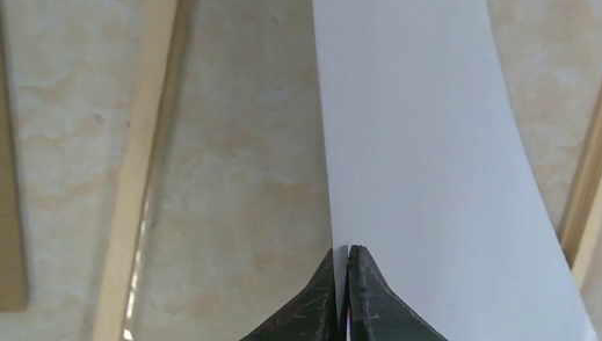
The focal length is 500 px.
what depth is pixel (285, 231) at
Report lengths in centimeters. 33.4 centimeters
What is the distance between pixel (420, 75) and pixel (96, 307), measured point to point? Report lengths in centimeters. 24.8 centimeters
Estimate the true distance between pixel (22, 1) and pixel (122, 266). Report lengths in centimeters. 15.5 centimeters
How far from the camera would you say pixel (420, 75) is? Report lengths in centimeters. 31.8 centimeters
How far from the camera would you say pixel (22, 1) is? Report lengths in centimeters. 28.4 centimeters
